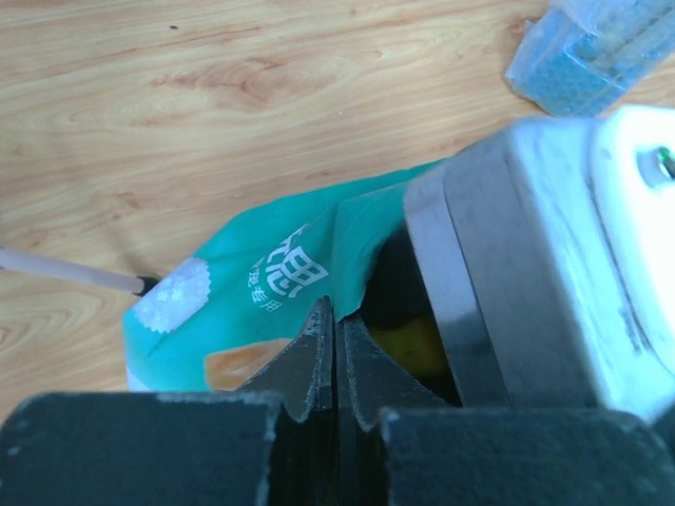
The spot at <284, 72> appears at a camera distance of 0.468 m.
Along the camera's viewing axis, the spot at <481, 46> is 0.498 m out.
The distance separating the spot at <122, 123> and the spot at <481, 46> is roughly 0.384 m.
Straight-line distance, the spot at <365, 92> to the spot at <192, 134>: 0.181 m.
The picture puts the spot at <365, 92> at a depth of 0.476 m.
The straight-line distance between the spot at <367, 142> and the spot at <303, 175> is 0.075 m.
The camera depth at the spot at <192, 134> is 0.450 m.
